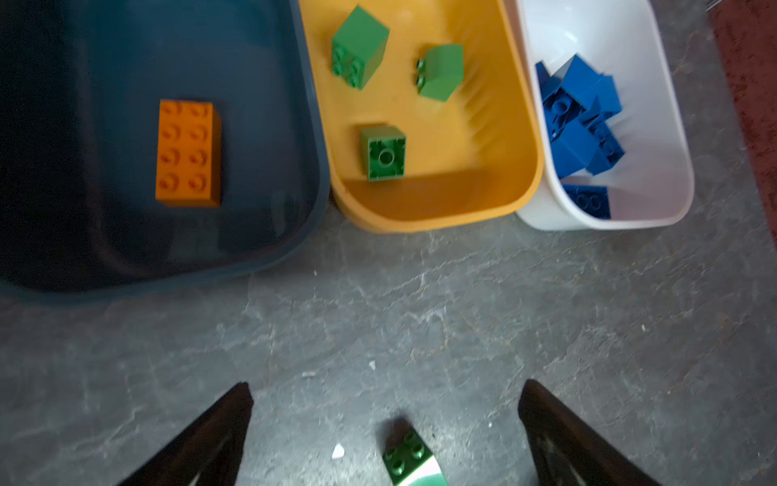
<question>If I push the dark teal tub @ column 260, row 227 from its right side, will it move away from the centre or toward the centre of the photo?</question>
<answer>away from the centre</answer>
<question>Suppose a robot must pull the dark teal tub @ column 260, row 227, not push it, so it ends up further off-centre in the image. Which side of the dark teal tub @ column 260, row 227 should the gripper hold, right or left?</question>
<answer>left</answer>
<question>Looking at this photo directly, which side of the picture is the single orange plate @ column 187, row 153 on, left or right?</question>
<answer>left</answer>
